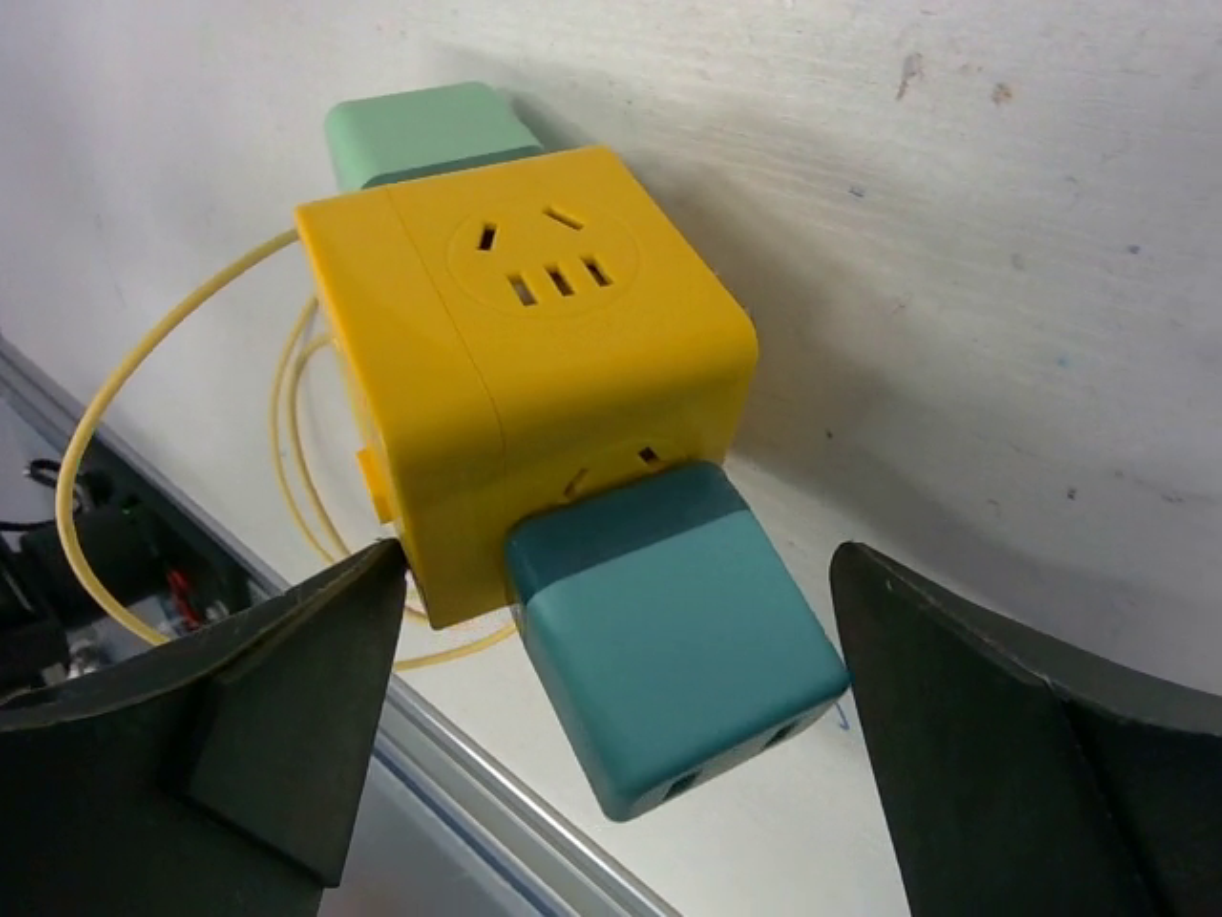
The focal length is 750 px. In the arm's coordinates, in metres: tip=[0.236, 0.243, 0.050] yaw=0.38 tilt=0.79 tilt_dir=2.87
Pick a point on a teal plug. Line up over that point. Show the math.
Teal plug: pixel (680, 650)
Spot straight below the gripper: (731, 488)
Gap right in the picture ≈ 0.032 m (measured parallel to the ground, though from here the point appears left of the landing spot)
Gap up in the picture ≈ 0.010 m (measured parallel to the ground, though from here the point appears below the landing spot)
Picture right, in the arm's axes = (cos(yaw), sin(yaw)) = (cos(0.38), sin(0.38)) = (0.929, 0.371)
Picture up, in the arm's axes = (-sin(yaw), cos(yaw)) = (-0.371, 0.929)
Move = gap right × picture right + gap up × picture up = 0.032 × (0.929, 0.371) + 0.010 × (-0.371, 0.929) = (0.026, 0.021) m
Goal = tip + move = (0.236, 0.243) + (0.026, 0.021) = (0.262, 0.264) m
Length of the move = √(0.026² + 0.021²) = 0.033 m
Already lined up (within 0.02 m)? 0.033 ≥ 0.02, so no
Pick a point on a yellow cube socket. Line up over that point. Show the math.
Yellow cube socket: pixel (545, 352)
Spot straight below the gripper: (731, 488)
Gap right in the picture ≈ 0.006 m (measured parallel to the ground, though from here the point appears left of the landing spot)
Gap up in the picture ≈ 0.049 m
Picture right, in the arm's axes = (cos(yaw), sin(yaw)) = (cos(0.38), sin(0.38)) = (0.929, 0.371)
Picture up, in the arm's axes = (-sin(yaw), cos(yaw)) = (-0.371, 0.929)
Move = gap right × picture right + gap up × picture up = 0.006 × (0.929, 0.371) + 0.049 × (-0.371, 0.929) = (-0.013, 0.048) m
Goal = tip + move = (0.236, 0.243) + (-0.013, 0.048) = (0.223, 0.291) m
Length of the move = √((-0.013)² + 0.048²) = 0.050 m
Already lined up (within 0.02 m)? 0.050 ≥ 0.02, so no
